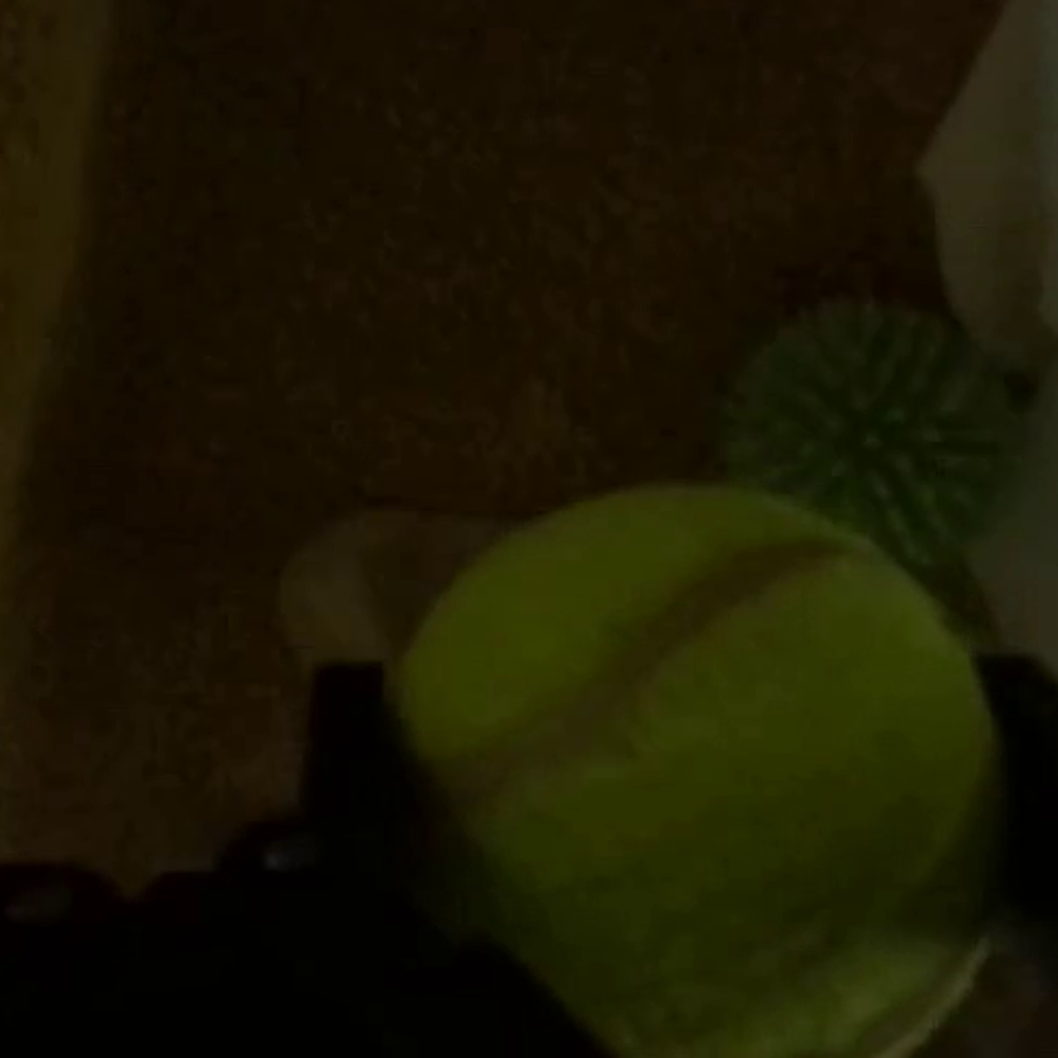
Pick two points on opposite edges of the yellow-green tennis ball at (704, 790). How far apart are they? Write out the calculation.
Actual size ≈ 4.8 cm
Edge pixels: (436, 790), (996, 790)
Size in pixels = 996 − 436 = 560 px
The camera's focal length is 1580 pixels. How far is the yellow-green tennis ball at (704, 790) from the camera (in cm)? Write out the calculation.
Depth = focal length × actual size / size in pixels = 1580 × 4.8 / 560 = 13.5 cm
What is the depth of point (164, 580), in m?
0.251
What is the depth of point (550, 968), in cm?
13.4
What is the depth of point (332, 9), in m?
0.211
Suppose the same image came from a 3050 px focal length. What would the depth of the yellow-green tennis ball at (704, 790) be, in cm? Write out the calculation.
Depth = focal length × actual size / size in pixels = 3050 × 4.8 / 560 = 26.1 cm
